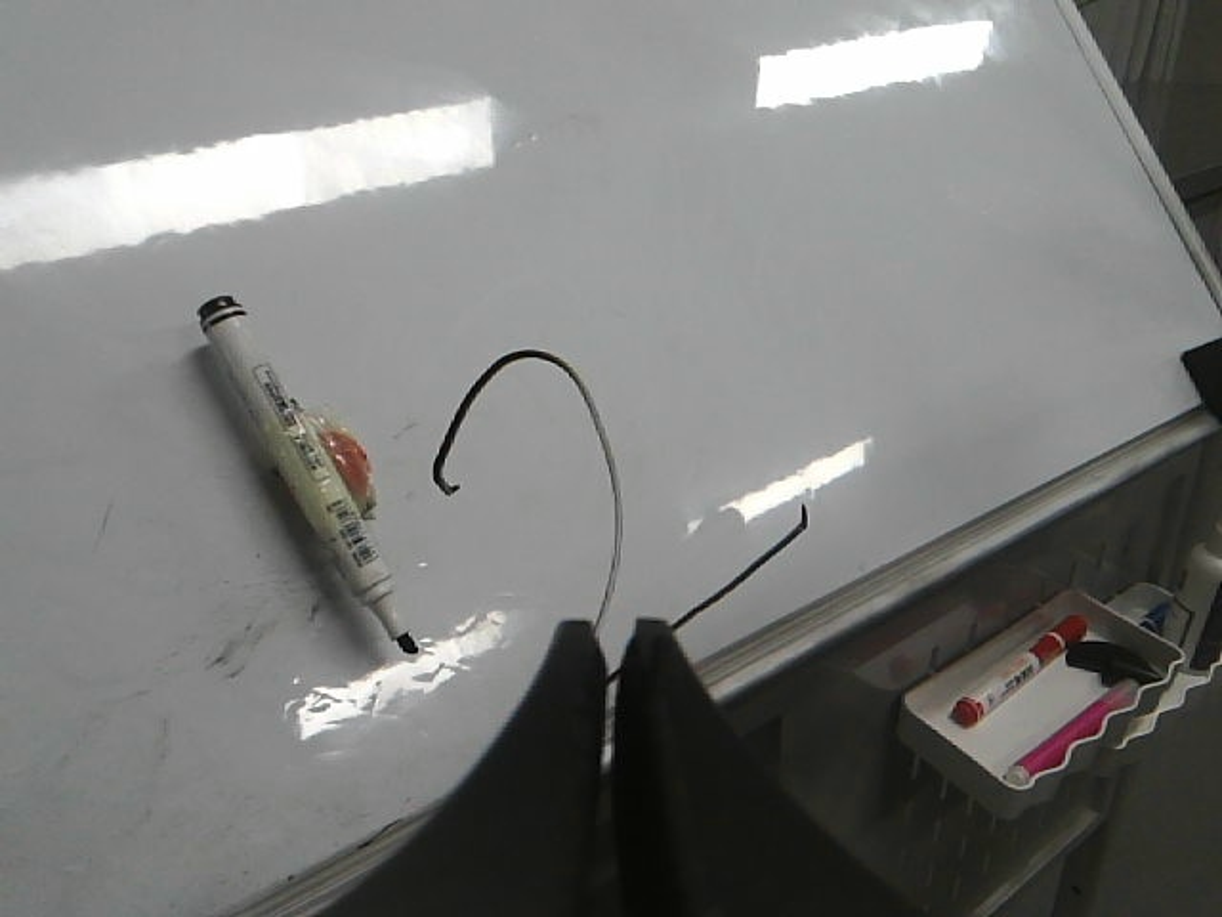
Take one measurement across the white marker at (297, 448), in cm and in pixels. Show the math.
True size ≈ 13.6 cm
Opposite edges: (217, 296), (405, 650)
Size in the image = sqrt((405 - 217)^2 + (650 - 296)^2) = 401 px
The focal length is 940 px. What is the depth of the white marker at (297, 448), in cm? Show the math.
Depth = focal length * true size / size in the image = 940 * 13.6 / 401 = 31.9 cm
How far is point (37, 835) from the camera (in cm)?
27.0
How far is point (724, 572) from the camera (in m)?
0.403
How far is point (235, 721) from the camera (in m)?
0.301
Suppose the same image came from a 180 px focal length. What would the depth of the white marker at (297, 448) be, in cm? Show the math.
Depth = focal length * true size / size in the image = 180 * 13.6 / 401 = 6.1 cm
